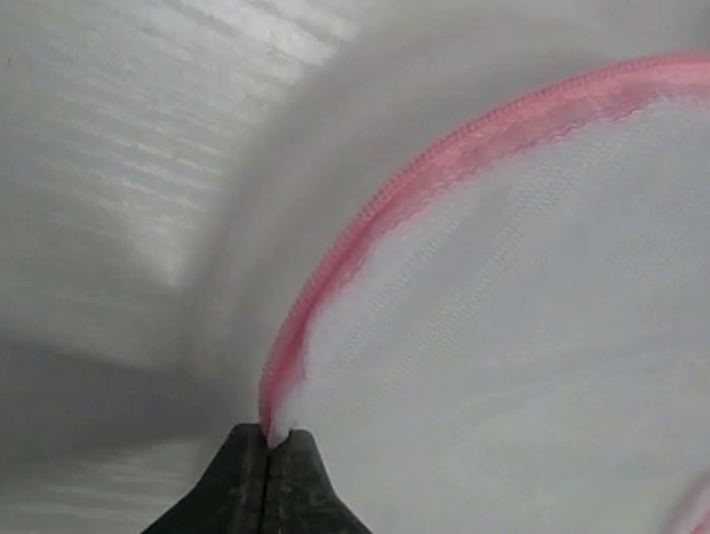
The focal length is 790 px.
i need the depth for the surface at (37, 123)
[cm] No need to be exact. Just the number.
11
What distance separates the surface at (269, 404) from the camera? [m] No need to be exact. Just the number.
0.15
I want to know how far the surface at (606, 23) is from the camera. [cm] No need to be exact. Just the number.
16
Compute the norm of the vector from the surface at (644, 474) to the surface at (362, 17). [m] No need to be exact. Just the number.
0.17
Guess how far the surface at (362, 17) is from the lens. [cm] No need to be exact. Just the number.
13
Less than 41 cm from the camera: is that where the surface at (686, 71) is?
Yes.
